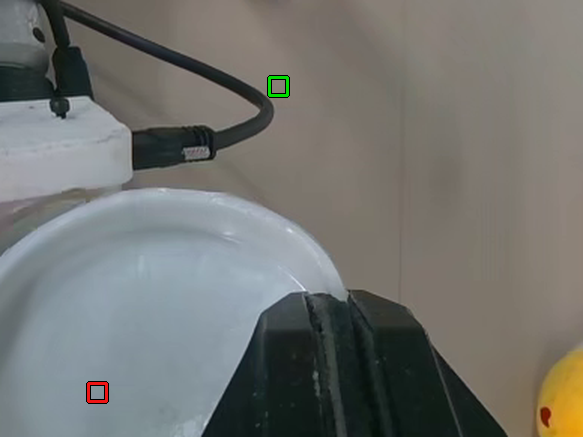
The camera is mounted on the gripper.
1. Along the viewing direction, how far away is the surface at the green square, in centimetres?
about 31.0cm
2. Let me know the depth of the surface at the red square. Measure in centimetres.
about 9.8cm
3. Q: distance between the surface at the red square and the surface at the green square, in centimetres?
about 23.5cm
